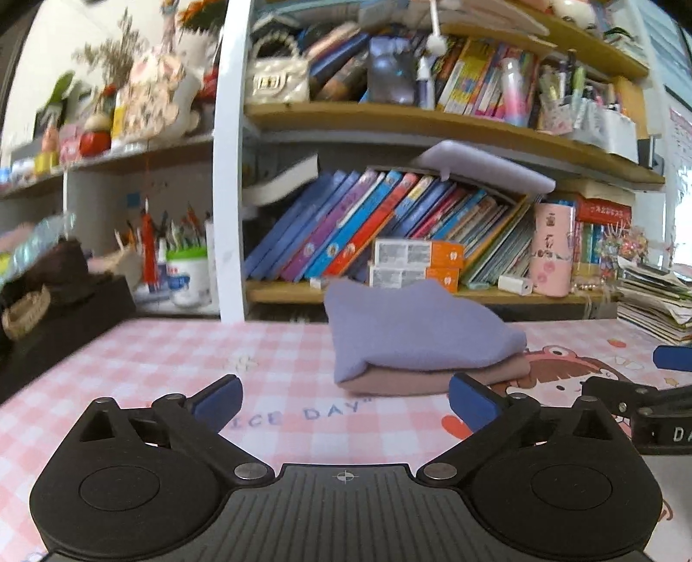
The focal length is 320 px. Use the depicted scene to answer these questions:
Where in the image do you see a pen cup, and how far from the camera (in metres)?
(188, 276), 0.511 metres

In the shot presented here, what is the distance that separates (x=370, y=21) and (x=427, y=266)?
1.481ft

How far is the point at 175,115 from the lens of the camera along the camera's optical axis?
14.78 inches

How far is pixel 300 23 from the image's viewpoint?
39.0 centimetres

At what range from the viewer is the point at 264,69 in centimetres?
39.5

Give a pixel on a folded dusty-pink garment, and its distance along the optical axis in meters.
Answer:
[433,379], 0.277 meters

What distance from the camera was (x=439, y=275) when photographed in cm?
49.7

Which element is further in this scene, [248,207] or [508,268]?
[508,268]

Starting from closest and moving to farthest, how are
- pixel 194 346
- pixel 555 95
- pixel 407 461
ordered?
pixel 407 461
pixel 194 346
pixel 555 95

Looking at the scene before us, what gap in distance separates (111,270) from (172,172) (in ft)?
1.048

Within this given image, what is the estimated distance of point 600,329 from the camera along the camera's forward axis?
17.30 inches

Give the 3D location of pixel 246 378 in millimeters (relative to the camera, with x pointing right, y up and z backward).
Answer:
(-102, -80, -311)

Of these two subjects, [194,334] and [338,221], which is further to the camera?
[338,221]

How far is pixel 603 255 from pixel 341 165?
591 millimetres

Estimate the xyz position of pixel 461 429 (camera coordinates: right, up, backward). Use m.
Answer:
(0.092, -0.104, -0.232)

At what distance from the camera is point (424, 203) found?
527 millimetres

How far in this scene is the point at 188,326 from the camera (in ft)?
1.460

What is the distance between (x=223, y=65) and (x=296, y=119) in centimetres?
15.2

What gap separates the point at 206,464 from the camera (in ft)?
0.202

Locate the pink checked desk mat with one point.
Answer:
(172,359)

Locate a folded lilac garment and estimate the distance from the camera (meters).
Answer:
(415, 333), 0.294 meters
